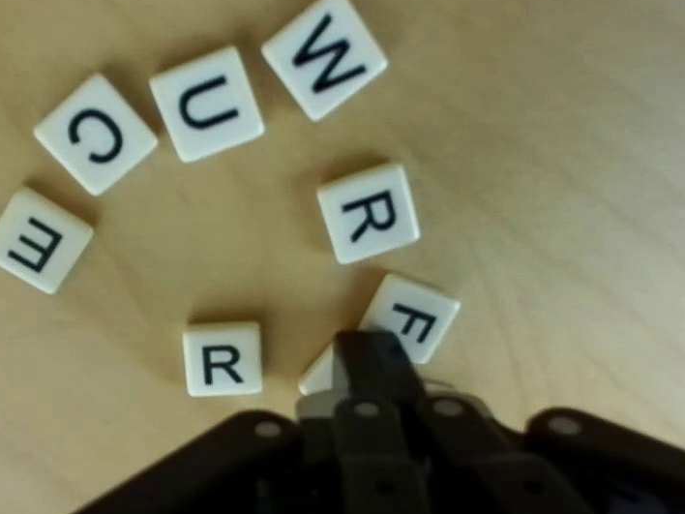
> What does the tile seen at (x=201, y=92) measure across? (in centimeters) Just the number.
1.8
